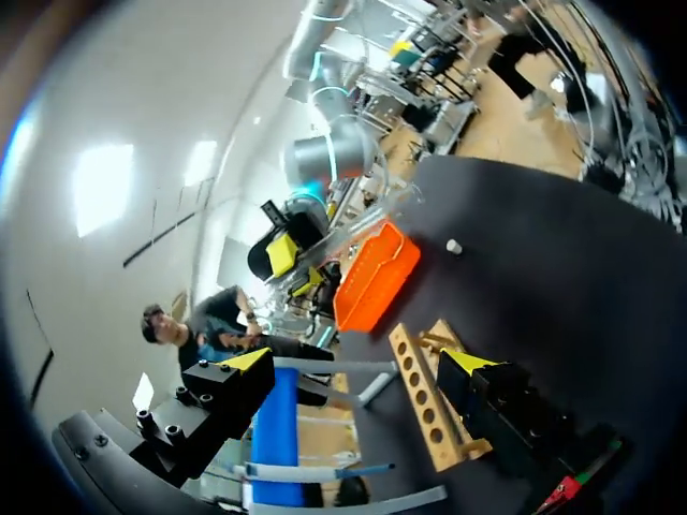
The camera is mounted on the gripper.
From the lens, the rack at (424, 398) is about 0.26 m away.
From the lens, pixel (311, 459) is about 1.26 m away.
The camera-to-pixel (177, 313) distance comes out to 3.24 m.
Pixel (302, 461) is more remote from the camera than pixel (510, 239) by 1.81 m.
